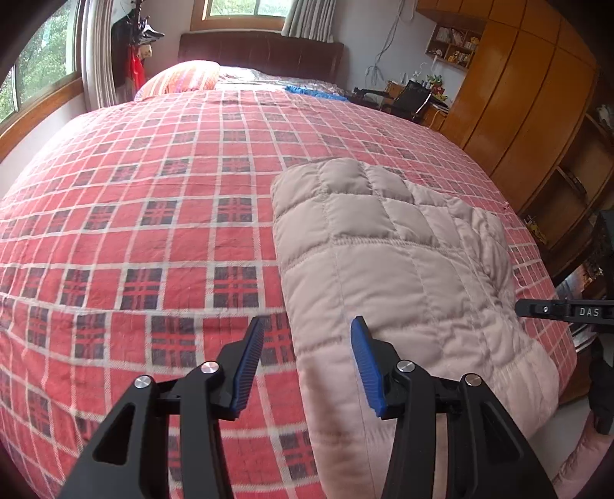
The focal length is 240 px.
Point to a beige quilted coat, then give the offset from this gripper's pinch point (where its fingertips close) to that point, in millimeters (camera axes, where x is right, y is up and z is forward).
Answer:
(387, 246), offset (60, 46, 35)

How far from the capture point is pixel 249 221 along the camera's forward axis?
260 mm

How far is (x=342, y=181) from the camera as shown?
203 mm

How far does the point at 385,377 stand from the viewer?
0.244 feet

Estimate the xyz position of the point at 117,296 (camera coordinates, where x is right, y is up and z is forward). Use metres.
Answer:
(-0.183, -0.033, 0.174)

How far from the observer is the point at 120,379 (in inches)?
5.38

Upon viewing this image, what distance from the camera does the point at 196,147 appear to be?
34.2 cm

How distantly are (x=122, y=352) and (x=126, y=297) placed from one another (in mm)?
54

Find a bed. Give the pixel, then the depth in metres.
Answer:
[153, 214], 0.240 metres

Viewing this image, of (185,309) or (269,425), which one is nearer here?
(269,425)

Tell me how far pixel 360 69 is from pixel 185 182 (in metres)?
2.984

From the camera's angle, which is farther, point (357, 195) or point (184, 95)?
point (184, 95)

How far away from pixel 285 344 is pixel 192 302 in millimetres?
89

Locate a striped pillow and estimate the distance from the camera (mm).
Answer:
(180, 78), 924 mm

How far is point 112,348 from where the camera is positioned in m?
0.148

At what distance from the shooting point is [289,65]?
1.917 metres

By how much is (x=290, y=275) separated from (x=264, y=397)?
3.94 inches

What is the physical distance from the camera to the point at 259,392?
6.49 inches

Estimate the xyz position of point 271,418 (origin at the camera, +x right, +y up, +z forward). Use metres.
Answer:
(-0.027, -0.122, 0.153)

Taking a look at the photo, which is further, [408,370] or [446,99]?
[446,99]
